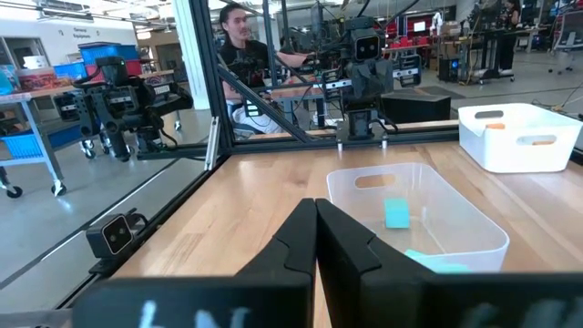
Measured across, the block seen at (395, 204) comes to 3.0 cm.
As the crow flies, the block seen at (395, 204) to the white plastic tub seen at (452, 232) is 8.2 cm.
